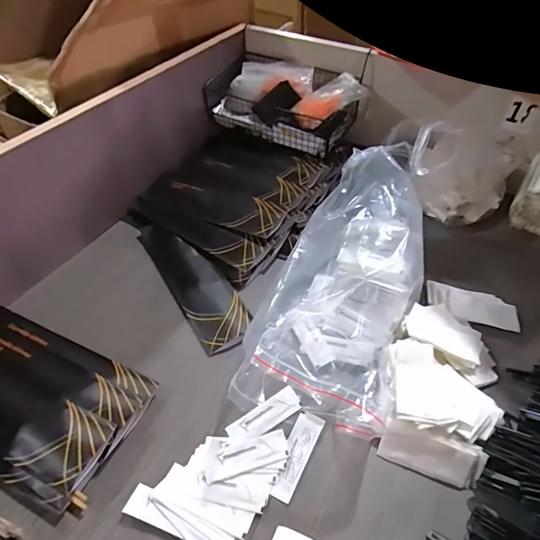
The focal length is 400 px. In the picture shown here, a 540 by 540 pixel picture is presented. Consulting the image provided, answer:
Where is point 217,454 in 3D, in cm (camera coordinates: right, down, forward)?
(-5.8, 20.4, 44.6)

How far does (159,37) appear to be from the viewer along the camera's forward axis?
740 millimetres

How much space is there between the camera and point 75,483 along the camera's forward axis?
41.0cm

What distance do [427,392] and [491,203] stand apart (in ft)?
1.389

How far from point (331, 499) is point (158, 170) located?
596mm

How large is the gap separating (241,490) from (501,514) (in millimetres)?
272

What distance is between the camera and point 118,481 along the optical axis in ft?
1.425

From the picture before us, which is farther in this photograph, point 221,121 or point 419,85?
point 221,121

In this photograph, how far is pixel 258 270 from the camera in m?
0.631

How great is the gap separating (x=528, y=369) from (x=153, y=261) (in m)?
0.563

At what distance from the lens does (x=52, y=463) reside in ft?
1.383

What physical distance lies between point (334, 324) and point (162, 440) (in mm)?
258

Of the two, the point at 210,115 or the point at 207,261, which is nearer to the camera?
the point at 207,261

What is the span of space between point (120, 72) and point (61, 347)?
49.6 centimetres

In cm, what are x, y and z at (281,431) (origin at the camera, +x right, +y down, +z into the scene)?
(1.4, 18.6, 46.4)

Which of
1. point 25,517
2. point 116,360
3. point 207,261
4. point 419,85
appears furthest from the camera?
point 419,85

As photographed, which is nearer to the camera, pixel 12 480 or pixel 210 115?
pixel 12 480

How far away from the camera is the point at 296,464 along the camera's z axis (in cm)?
44.5

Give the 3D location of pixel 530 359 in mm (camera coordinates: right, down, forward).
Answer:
(354, 121, 546)

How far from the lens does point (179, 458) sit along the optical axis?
1.465ft

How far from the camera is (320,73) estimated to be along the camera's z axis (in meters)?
0.785

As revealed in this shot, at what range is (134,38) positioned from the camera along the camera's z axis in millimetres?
706

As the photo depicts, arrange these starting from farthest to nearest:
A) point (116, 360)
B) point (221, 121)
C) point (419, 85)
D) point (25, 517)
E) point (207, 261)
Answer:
1. point (221, 121)
2. point (419, 85)
3. point (207, 261)
4. point (116, 360)
5. point (25, 517)
